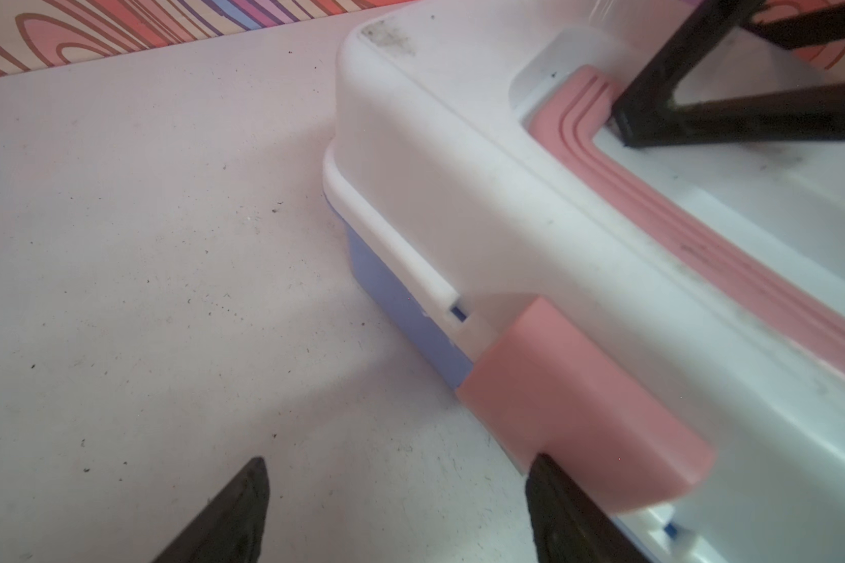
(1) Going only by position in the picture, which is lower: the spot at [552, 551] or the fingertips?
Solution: the spot at [552, 551]
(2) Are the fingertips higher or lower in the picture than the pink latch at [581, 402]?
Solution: lower
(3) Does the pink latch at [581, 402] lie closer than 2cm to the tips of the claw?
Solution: no
